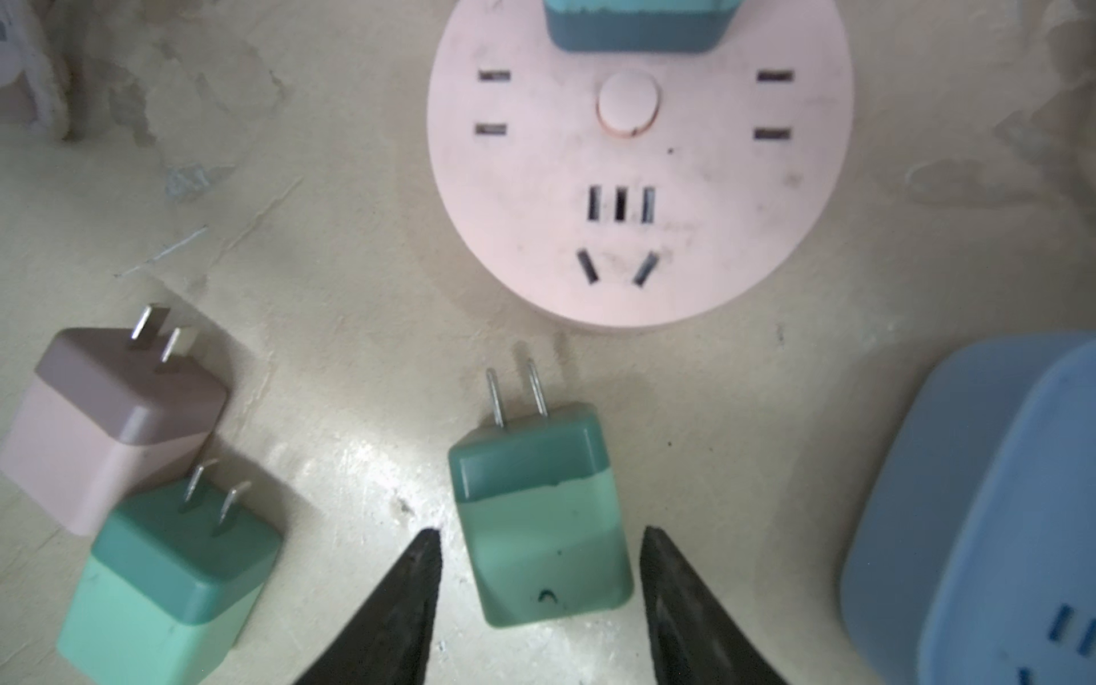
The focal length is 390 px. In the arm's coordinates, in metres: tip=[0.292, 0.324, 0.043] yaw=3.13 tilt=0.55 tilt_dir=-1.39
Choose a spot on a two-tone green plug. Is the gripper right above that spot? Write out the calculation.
Two-tone green plug: at (539, 508)
Where the gripper would land: (537, 558)
Error right in the image ≈ 0.001 m
Error up in the image ≈ 0.011 m
Image right, in the arm's axes = (cos(yaw), sin(yaw)) = (cos(3.13), sin(3.13)) = (-1.000, 0.012)
Image up, in the arm's axes = (-sin(yaw), cos(yaw)) = (-0.012, -1.000)
Move = error right × image right + error up × image up = 0.001 × (-1.000, 0.012) + 0.011 × (-0.012, -1.000) = (-0.001, -0.011) m
Target = tip + move = (0.292, 0.324) + (-0.001, -0.011) = (0.291, 0.313) m
Distance to move = √((-0.001)² + (-0.011)²) = 0.011 m
Lined up (within 0.02 m)? 0.011 < 0.02, so yes
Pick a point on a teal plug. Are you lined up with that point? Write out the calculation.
Teal plug: at (635, 23)
Where the gripper would land: (537, 558)
Error right in the image ≈ 0.024 m
Error up in the image ≈ 0.111 m
Image right, in the arm's axes = (cos(yaw), sin(yaw)) = (cos(3.13), sin(3.13)) = (-1.000, 0.012)
Image up, in the arm's axes = (-sin(yaw), cos(yaw)) = (-0.012, -1.000)
Move = error right × image right + error up × image up = 0.024 × (-1.000, 0.012) + 0.111 × (-0.012, -1.000) = (-0.025, -0.111) m
Target = tip + move = (0.292, 0.324) + (-0.025, -0.111) = (0.267, 0.213) m
Distance to move = √((-0.025)² + (-0.111)²) = 0.114 m
Lined up (within 0.02 m)? 0.114 ≥ 0.02, so no
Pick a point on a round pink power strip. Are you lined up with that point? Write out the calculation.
Round pink power strip: at (641, 178)
Where the gripper would land: (537, 558)
Error right in the image ≈ 0.026 m
Error up in the image ≈ 0.084 m
Image right, in the arm's axes = (cos(yaw), sin(yaw)) = (cos(3.13), sin(3.13)) = (-1.000, 0.012)
Image up, in the arm's axes = (-sin(yaw), cos(yaw)) = (-0.012, -1.000)
Move = error right × image right + error up × image up = 0.026 × (-1.000, 0.012) + 0.084 × (-0.012, -1.000) = (-0.027, -0.084) m
Target = tip + move = (0.292, 0.324) + (-0.027, -0.084) = (0.265, 0.240) m
Distance to move = √((-0.027)² + (-0.084)²) = 0.088 m
Lined up (within 0.02 m)? 0.088 ≥ 0.02, so no
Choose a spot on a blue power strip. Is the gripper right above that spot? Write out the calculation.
Blue power strip: at (979, 516)
Where the gripper would land: (537, 558)
Error right in the image ≈ 0.095 m
Error up in the image ≈ 0.013 m
Image right, in the arm's axes = (cos(yaw), sin(yaw)) = (cos(3.13), sin(3.13)) = (-1.000, 0.012)
Image up, in the arm's axes = (-sin(yaw), cos(yaw)) = (-0.012, -1.000)
Move = error right × image right + error up × image up = 0.095 × (-1.000, 0.012) + 0.013 × (-0.012, -1.000) = (-0.095, -0.012) m
Target = tip + move = (0.292, 0.324) + (-0.095, -0.012) = (0.197, 0.312) m
Distance to move = √((-0.095)² + (-0.012)²) = 0.096 m
Lined up (within 0.02 m)? 0.096 ≥ 0.02, so no
